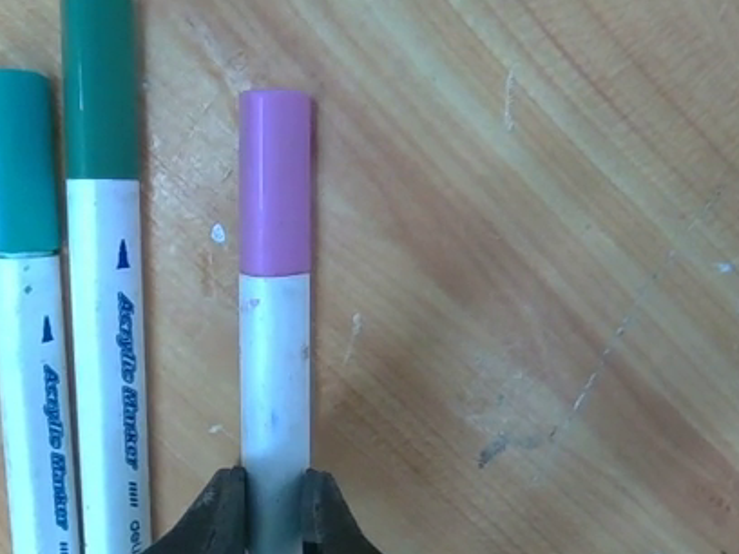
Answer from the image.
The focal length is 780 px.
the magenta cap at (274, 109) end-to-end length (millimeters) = 30
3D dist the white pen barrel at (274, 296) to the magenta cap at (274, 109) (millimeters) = 30
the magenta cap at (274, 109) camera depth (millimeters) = 128
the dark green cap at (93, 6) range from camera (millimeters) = 126
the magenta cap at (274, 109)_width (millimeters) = 12
